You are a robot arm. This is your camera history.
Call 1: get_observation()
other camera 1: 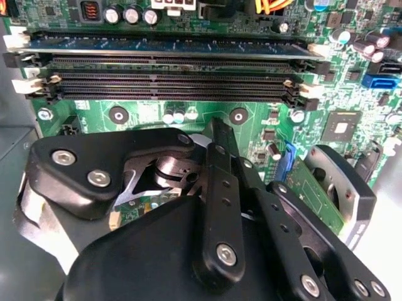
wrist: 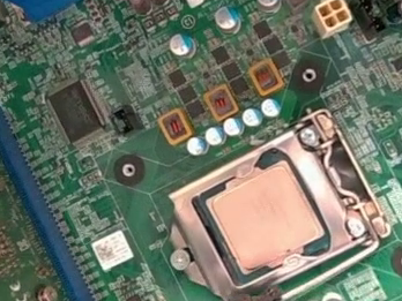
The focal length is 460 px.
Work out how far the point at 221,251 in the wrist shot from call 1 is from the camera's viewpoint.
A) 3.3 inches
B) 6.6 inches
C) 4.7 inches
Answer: B
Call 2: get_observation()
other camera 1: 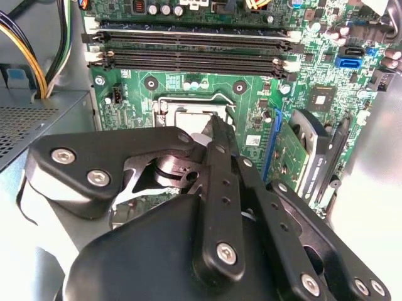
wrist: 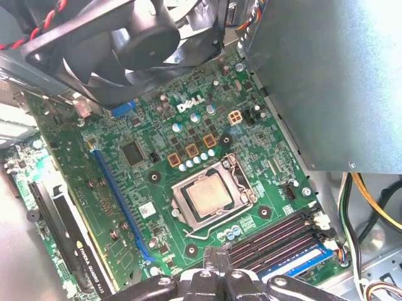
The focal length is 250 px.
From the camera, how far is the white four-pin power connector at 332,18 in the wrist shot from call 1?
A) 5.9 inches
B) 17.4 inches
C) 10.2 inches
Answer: A
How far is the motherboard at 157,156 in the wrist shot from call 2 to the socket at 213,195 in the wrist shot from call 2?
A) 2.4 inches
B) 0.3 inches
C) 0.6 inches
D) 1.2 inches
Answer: A
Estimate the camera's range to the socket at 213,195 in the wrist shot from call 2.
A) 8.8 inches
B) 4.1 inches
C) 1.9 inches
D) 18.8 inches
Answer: A
